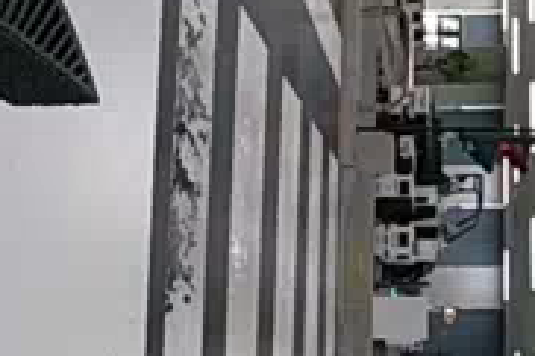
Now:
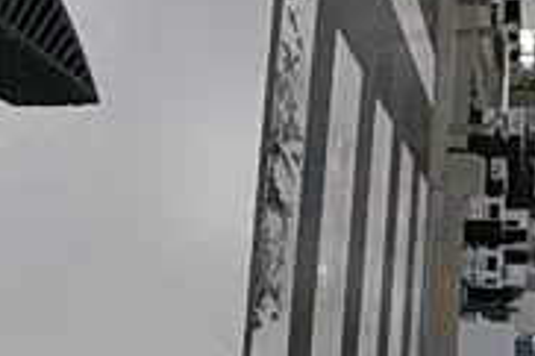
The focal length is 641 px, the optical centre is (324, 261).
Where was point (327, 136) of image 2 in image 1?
[235, 115]
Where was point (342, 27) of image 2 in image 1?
[245, 5]
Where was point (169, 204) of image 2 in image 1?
[57, 174]
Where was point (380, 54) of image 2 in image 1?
[286, 34]
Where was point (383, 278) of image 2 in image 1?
[297, 257]
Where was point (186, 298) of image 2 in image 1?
[81, 272]
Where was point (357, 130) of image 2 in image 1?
[264, 109]
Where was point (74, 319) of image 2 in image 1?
out of view
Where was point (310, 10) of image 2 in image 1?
out of view
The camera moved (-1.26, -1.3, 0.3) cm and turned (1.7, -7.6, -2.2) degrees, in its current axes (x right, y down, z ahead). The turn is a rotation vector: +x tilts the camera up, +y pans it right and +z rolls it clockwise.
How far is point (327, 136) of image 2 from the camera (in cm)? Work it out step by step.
Same point in image 1: (235, 115)
Lens distortion: small
With the camera's turn undone = (235, 115) rotated by (-1.7, 7.6, 2.2) degrees = (326, 134)
Parallax in y = 134 - 136 = -2 px, too small to triangulate
Depth ≈ 332.6 cm
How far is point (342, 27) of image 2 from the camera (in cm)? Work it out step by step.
Same point in image 1: (245, 5)
Lens distortion: small
With the camera's turn undone = (245, 5) rotated by (-1.7, 7.6, 2.2) degrees = (340, 27)
Parallax in x = 340 - 342 = -2 px, too small to triangulate
Depth ≈ 348.0 cm
